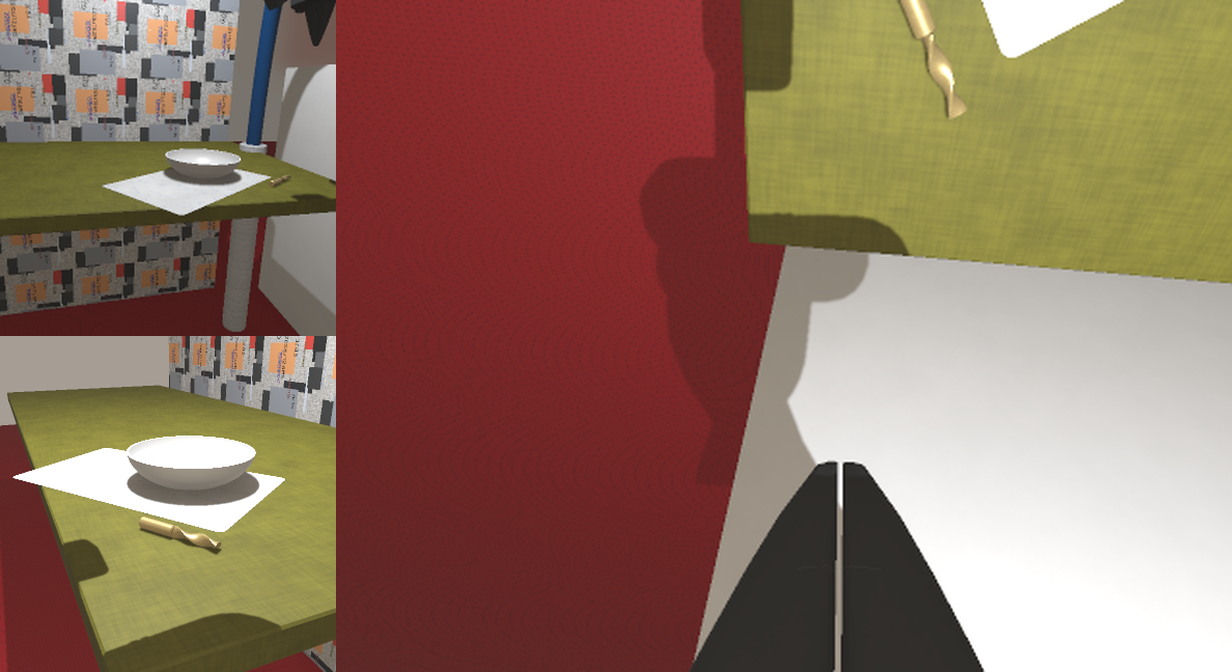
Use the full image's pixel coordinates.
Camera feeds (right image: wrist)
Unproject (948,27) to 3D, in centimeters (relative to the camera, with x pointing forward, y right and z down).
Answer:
(28.9, 9.0, -17.0)

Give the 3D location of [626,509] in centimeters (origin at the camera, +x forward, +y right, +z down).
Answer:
(202.4, -53.1, 58.8)

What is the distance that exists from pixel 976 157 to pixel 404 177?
1291 mm

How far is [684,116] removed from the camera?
1.055m

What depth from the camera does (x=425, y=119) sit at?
1.135 metres

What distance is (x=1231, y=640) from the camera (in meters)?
0.398

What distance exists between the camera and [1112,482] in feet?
1.637

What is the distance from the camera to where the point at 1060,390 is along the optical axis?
1.917 ft

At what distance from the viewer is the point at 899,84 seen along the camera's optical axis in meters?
0.313

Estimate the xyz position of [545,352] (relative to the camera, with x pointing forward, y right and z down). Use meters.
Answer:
(1.536, -0.616, 0.035)

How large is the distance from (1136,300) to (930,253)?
1.590 feet

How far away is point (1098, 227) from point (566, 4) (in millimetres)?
965

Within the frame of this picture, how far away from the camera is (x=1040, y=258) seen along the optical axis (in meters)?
0.378

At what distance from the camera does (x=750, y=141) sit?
13.76 inches

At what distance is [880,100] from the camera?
321mm
